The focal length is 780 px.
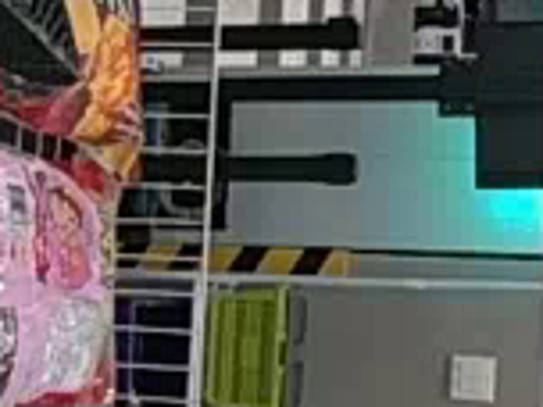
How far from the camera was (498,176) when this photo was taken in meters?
1.55

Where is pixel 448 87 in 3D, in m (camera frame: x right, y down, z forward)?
(0.334, -0.217, 1.445)

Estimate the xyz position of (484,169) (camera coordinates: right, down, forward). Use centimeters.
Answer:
(43.7, -7.0, 155.7)

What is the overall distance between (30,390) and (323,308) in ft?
6.07

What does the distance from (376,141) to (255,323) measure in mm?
700

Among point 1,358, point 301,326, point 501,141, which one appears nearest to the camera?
point 1,358

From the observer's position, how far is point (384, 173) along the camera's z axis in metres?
2.33

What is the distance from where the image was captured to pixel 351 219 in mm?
2334

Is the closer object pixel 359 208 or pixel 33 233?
pixel 33 233

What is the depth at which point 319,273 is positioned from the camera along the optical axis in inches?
89.32

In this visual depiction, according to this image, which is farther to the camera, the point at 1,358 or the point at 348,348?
the point at 348,348

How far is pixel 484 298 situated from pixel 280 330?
1.952ft

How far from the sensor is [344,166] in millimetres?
1801

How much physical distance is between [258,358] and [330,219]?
0.54 m

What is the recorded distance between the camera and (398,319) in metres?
2.20

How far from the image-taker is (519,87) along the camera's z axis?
1.44 metres

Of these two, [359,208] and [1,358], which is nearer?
[1,358]

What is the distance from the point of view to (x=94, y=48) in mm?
491

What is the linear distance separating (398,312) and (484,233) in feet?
1.12

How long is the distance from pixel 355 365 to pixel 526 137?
0.97 metres

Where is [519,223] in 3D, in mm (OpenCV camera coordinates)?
(725, 55, 2188)

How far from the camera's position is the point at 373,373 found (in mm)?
2196

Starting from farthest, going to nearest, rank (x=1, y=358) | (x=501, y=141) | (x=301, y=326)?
(x=301, y=326) > (x=501, y=141) > (x=1, y=358)
